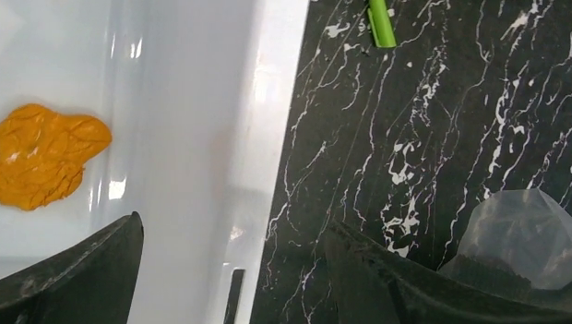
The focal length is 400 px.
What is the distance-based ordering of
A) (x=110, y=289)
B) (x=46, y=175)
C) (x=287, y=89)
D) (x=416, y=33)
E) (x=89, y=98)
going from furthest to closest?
(x=416, y=33) > (x=89, y=98) > (x=46, y=175) > (x=287, y=89) > (x=110, y=289)

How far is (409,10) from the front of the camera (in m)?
0.35

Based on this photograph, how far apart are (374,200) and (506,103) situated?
0.17m

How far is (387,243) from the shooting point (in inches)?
15.89

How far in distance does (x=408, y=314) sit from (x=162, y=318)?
0.569 feet

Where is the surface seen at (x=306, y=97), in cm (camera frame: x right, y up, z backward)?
(1.6, 5.2, -33.0)

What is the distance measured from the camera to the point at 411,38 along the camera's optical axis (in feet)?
1.18

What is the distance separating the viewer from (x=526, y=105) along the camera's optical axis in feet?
1.44

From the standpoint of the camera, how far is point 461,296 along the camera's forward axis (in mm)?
79

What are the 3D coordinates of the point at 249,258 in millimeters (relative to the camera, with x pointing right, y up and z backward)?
(-16, -42, -173)

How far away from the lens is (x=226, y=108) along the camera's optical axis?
0.17m

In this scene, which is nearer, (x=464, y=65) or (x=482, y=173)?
(x=464, y=65)

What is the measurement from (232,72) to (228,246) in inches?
2.86

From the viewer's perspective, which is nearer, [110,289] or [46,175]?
[110,289]

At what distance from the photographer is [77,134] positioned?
24.2 centimetres

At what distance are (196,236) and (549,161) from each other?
0.44 metres

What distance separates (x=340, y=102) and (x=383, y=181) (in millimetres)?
90

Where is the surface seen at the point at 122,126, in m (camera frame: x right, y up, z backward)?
(-0.115, 0.025, -0.268)

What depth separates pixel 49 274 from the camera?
82 mm

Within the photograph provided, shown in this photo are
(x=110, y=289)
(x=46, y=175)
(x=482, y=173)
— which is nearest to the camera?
(x=110, y=289)

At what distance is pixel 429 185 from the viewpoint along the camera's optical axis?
0.41 meters

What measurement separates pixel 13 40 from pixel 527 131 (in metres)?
0.47

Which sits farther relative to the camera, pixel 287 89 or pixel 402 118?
pixel 402 118
